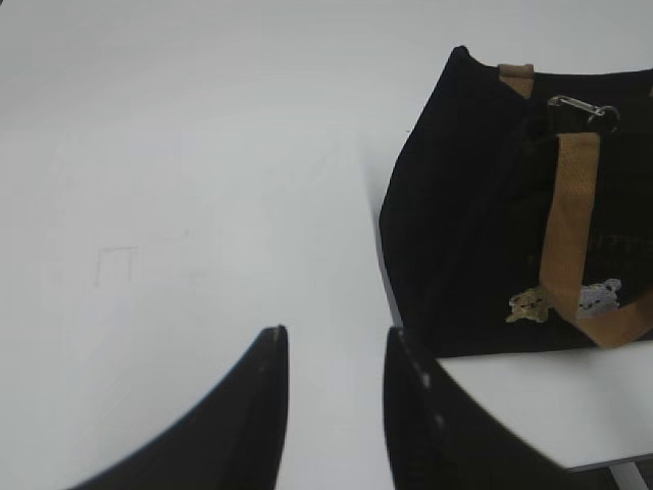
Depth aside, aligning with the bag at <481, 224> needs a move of 2.1 in right and 0.4 in up.
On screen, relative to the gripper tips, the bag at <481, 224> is higher.
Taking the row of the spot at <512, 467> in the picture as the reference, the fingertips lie above it.
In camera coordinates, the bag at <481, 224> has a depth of 7.4 in.
